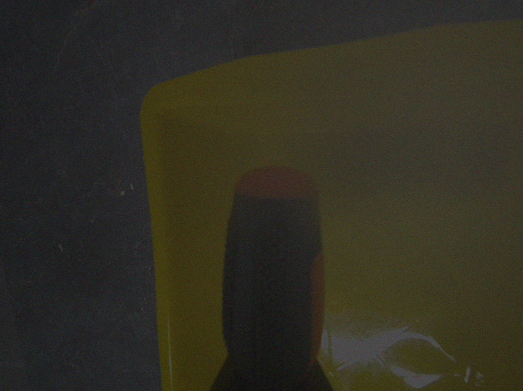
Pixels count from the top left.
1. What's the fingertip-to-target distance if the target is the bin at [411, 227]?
about 4.2 in
